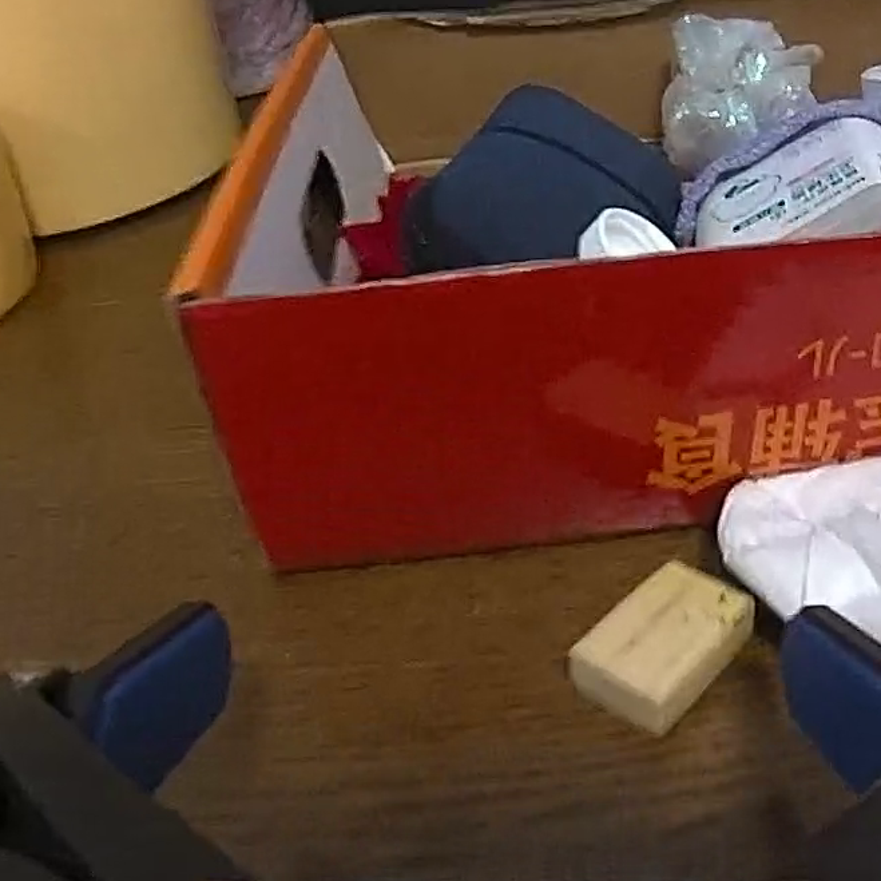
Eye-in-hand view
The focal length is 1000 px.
Would the red cardboard box seen at 778,383 sit on the left once the photo is rotated through 180 degrees?
yes
Which direction, left or right, would you tug the red cardboard box seen at 778,383 to get it farther from the middle of the image?
right
